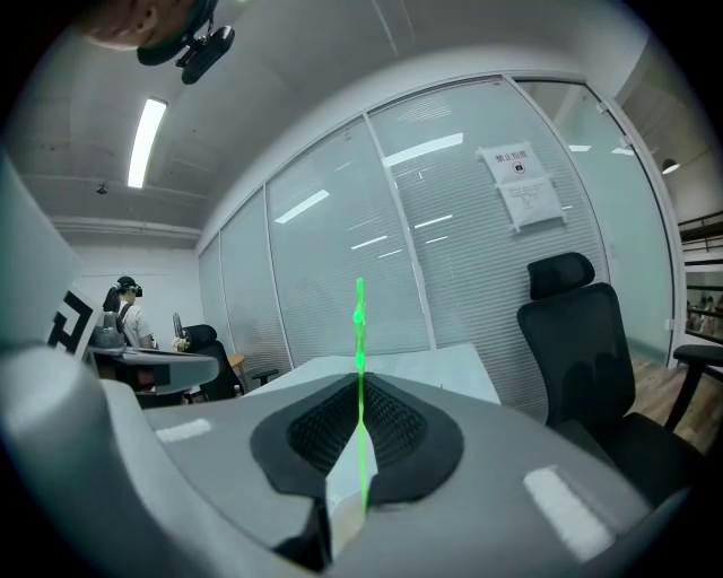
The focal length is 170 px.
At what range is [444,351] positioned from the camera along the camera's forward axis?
0.78m

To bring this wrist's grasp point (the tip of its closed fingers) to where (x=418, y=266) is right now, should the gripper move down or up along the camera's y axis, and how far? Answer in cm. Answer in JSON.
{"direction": "up", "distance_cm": 16.9}

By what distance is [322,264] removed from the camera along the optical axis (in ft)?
3.80

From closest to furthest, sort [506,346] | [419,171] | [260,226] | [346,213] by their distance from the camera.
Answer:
[506,346] < [419,171] < [346,213] < [260,226]

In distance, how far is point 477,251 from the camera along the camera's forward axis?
2.489 ft

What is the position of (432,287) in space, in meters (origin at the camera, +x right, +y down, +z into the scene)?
(0.375, -0.007, 0.863)

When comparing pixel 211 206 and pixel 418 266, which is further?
pixel 211 206

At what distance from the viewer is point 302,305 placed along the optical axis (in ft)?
4.14

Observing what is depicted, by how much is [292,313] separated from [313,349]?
1.111 ft

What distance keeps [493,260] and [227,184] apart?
3.13 metres

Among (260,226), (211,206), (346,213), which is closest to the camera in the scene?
(346,213)

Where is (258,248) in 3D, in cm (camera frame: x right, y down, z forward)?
(-100.6, -38.9, 150.9)

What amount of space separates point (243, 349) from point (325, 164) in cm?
213.7

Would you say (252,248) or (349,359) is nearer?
(349,359)

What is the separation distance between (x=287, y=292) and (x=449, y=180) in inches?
53.78

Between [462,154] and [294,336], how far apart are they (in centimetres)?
171.7

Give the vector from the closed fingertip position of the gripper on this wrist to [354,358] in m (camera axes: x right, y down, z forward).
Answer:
(-0.035, 0.377, 0.901)

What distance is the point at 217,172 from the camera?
2.08 m

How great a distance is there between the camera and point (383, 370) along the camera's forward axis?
29.25 inches

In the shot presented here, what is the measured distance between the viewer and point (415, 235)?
2.915ft

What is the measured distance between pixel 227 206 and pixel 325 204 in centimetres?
178.7

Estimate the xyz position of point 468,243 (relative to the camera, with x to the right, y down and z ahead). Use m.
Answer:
(0.548, -0.232, 0.777)

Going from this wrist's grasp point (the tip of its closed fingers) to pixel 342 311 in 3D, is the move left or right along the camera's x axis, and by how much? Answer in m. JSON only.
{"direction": "left", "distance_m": 0.111}

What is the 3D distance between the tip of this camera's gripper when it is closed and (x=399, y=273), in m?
0.87

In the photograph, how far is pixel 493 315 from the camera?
73.4cm

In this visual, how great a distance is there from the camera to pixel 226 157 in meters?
1.90

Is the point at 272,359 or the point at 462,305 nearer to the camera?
the point at 462,305
